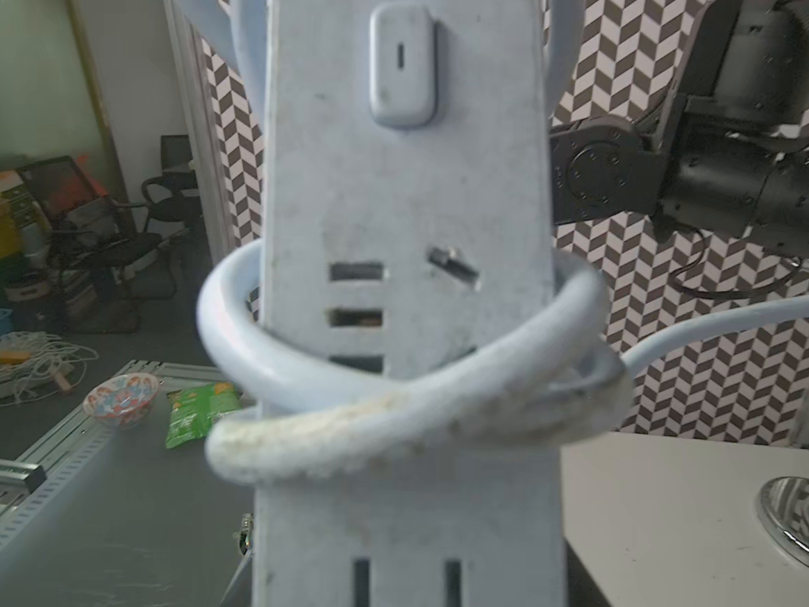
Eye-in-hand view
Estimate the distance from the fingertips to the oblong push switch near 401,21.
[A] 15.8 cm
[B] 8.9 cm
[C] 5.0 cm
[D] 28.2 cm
[B]
